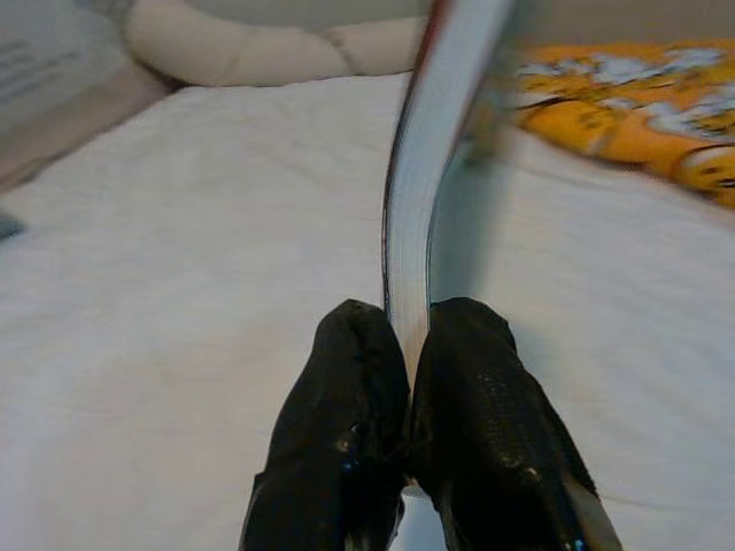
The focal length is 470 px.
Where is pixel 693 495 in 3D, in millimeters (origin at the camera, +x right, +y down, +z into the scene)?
(176, 122, 252)

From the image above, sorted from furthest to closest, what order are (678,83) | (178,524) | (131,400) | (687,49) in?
(687,49)
(678,83)
(131,400)
(178,524)

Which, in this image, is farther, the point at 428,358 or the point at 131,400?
the point at 131,400

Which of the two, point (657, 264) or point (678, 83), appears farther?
point (678, 83)

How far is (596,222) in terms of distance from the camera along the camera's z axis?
478mm

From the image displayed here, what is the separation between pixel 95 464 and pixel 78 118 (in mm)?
813

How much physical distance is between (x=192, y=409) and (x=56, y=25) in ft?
3.02

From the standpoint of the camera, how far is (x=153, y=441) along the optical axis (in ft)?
1.00

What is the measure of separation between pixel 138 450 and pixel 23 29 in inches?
35.09

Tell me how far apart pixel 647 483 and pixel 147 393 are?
0.33 metres

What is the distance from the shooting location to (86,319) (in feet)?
1.36

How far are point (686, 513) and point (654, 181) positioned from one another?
0.40m

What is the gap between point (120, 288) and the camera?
1.473ft

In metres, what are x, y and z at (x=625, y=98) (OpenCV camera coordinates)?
(0.424, -0.284, 0.762)

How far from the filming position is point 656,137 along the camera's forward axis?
1.765 feet

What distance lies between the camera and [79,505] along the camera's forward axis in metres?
0.28

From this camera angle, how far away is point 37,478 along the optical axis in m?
0.29

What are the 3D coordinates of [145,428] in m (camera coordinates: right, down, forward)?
(-0.151, 0.108, 0.314)

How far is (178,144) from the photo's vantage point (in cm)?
80.9

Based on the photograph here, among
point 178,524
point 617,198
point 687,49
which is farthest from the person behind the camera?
point 687,49

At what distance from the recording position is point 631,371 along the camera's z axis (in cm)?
32.1

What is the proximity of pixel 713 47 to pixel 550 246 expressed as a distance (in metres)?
0.89
